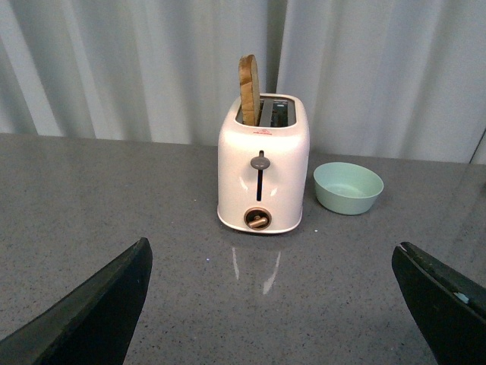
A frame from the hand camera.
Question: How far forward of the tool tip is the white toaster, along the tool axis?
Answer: About 10.6 inches

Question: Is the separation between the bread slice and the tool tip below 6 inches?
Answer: No

